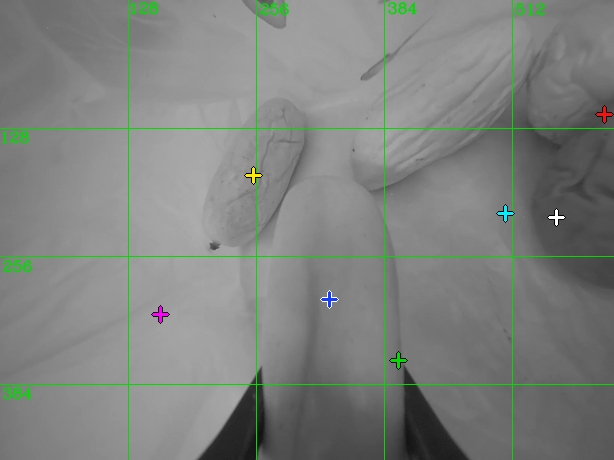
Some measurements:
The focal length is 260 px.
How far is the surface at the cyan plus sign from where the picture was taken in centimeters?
About 14.3cm.

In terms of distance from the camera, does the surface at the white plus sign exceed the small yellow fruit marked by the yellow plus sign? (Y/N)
N.

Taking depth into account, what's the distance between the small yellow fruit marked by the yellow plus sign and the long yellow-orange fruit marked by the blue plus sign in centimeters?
About 11.6cm.

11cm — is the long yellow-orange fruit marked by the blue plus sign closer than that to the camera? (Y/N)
Y.

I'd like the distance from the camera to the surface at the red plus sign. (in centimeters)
About 9.3cm.

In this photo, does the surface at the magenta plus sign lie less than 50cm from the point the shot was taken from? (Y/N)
Y.

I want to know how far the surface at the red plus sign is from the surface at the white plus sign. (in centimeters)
About 4.3cm.

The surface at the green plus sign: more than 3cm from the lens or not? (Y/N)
Y.

